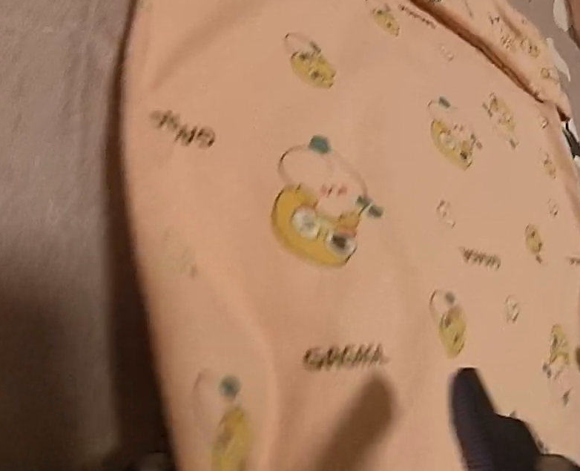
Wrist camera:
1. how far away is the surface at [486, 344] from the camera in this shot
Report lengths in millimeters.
173 millimetres
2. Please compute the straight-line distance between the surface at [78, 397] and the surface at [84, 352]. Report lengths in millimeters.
10 millimetres
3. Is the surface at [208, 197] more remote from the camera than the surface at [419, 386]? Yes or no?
No
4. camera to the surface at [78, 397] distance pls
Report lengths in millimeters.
84 millimetres
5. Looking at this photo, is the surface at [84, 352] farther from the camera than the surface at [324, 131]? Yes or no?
No
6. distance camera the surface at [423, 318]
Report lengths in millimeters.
153 millimetres
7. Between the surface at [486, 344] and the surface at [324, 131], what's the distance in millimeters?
108 millimetres
